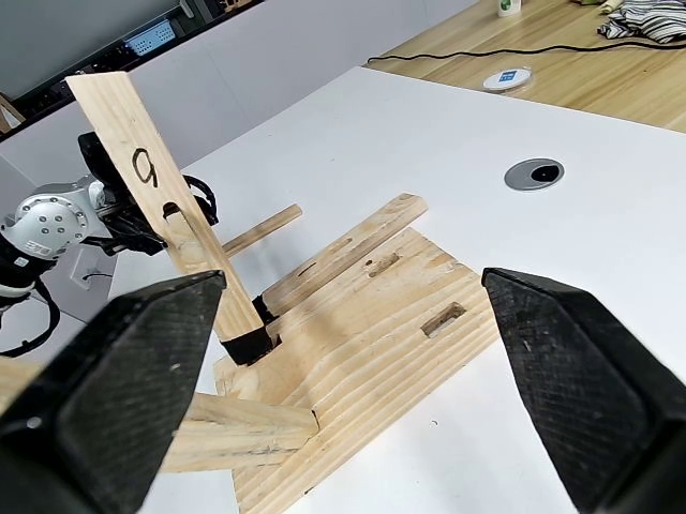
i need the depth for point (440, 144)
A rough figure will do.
19 inches
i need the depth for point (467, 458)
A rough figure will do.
8 inches
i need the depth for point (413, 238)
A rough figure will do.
13 inches
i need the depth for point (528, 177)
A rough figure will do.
14 inches
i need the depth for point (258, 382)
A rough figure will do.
11 inches
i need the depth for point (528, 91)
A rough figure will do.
20 inches
